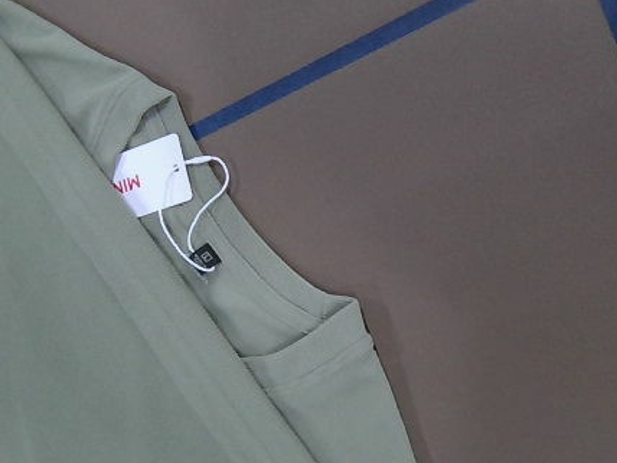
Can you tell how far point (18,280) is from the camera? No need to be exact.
43 cm
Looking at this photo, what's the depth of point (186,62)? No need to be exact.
39 cm
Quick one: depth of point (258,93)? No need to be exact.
37 cm
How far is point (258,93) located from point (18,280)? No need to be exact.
20 cm
